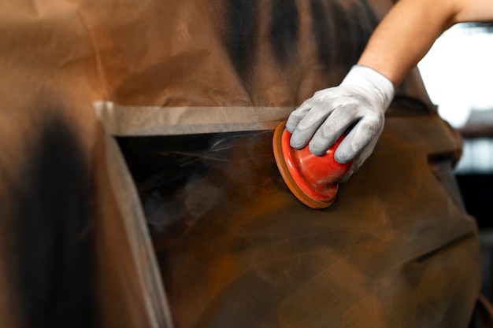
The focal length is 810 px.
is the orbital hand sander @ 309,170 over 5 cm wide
Yep.
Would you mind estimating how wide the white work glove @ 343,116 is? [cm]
11.9
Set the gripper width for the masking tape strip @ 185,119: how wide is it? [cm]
3.4
